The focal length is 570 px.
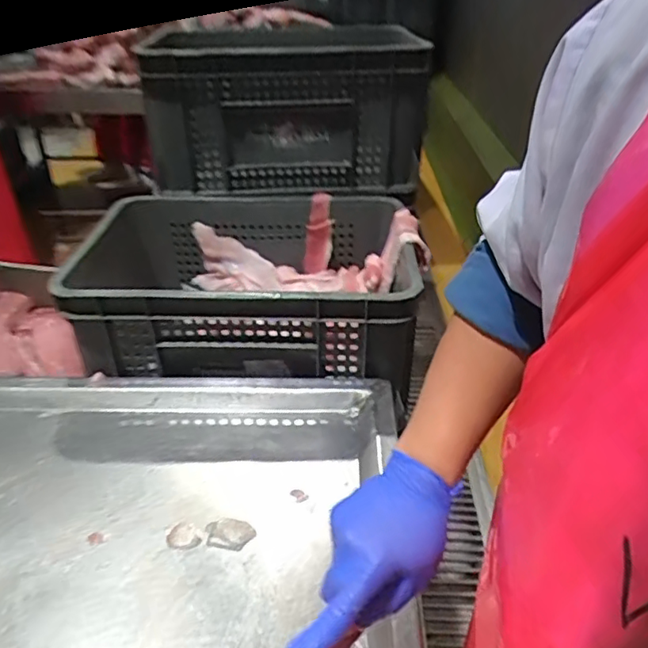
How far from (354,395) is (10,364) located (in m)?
0.96

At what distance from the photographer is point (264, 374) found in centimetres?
85.1

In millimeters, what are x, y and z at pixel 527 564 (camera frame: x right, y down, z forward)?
(109, 128, 306)

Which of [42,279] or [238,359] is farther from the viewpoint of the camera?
[42,279]

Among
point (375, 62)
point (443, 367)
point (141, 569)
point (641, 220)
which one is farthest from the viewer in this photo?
point (375, 62)

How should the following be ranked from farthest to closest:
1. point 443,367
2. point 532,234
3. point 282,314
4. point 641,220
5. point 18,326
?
point 18,326
point 282,314
point 443,367
point 532,234
point 641,220

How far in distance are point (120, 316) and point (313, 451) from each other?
1.056 feet

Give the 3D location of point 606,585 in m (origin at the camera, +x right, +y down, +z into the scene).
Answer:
(0.123, 0.114, 0.250)

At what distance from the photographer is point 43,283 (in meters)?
1.59

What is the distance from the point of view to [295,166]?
1.14 meters

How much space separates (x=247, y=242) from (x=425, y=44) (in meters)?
0.49

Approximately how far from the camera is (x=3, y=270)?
1.57 metres

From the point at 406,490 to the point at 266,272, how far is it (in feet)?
2.33

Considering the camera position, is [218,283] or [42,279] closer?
[218,283]

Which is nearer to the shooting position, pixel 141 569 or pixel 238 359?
pixel 141 569

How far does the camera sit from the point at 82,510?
67.6 cm

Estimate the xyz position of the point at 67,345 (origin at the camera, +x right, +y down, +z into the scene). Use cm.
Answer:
(-60.3, 5.1, 135.3)

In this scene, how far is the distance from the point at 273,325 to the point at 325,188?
0.41 meters

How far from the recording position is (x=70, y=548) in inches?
25.07

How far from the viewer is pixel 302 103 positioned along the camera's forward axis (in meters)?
1.09

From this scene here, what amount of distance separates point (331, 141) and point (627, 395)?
0.94 meters

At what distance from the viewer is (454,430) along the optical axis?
0.46m

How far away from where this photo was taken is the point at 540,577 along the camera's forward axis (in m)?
0.29
